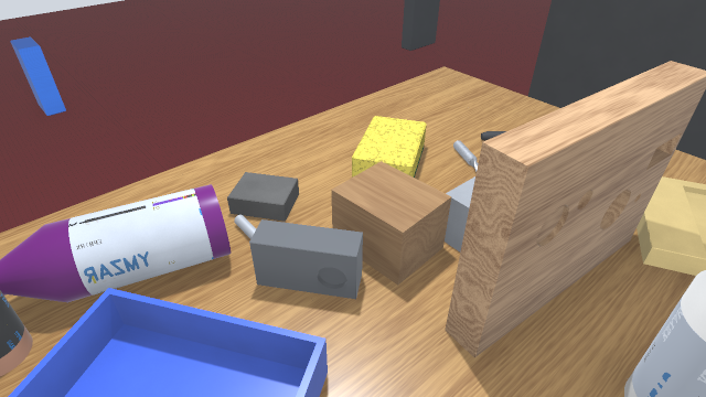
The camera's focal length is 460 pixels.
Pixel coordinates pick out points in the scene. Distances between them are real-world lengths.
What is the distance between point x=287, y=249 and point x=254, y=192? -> 4.7 inches
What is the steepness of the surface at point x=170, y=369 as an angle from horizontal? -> 0°
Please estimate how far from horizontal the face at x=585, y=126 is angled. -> 0°
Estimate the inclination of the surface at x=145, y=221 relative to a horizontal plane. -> 26°
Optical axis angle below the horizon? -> 37°
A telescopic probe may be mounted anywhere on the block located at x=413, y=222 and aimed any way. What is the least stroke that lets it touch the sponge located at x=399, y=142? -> 1.5 inches
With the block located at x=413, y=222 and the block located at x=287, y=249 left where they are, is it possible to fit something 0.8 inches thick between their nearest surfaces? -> no
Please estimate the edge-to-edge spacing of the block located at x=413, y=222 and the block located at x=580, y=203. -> 2.2 inches
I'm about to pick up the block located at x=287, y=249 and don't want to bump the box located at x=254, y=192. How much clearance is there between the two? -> 2.2 inches
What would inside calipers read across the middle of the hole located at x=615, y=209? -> 1.5 inches
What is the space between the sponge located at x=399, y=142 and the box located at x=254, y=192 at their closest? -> 2.4 inches
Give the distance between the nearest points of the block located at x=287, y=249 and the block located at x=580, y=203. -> 2.9 inches
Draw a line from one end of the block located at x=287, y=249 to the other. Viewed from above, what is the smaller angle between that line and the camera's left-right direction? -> 11°
